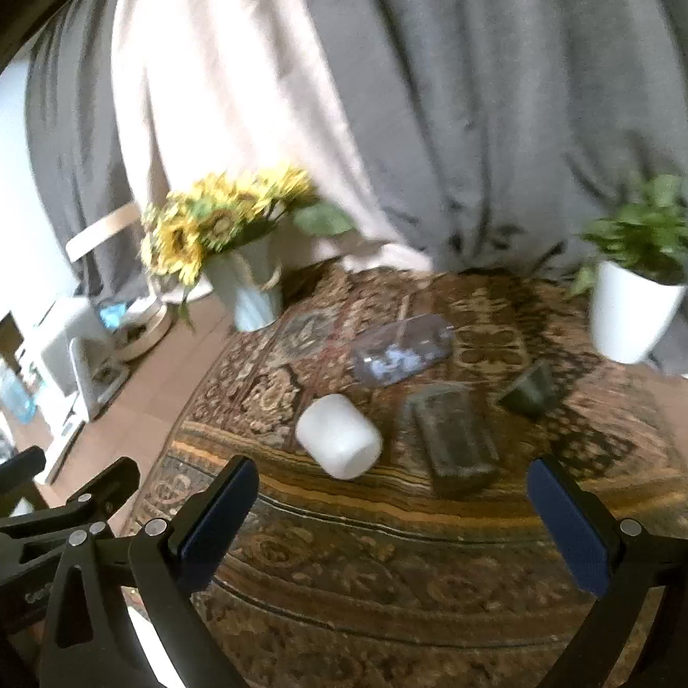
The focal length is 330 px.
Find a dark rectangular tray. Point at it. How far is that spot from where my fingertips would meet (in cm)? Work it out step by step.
Where the fingertips would meet: at (394, 454), depth ≈ 12.9 cm
Dark rectangular tray: at (453, 439), depth ≈ 28.9 cm
Ahead = object depth − fingertip depth = 28.9 − 12.9 = 16.0 cm
Right of the fingertips ≈ 5.5 cm
Down from the fingertips ≈ 3.2 cm
Total distance = √(ahead² + right² + down²) = √(16.0² + 5.5² + 3.2²) = 17.2 cm
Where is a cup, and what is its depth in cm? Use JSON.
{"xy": [529, 393], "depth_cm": 32.5}
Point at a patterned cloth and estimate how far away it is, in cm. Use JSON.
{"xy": [387, 555], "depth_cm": 25.4}
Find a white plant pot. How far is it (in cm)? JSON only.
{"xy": [627, 317], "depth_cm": 34.6}
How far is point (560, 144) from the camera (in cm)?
31.7
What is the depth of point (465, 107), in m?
0.342
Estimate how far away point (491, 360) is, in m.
0.432
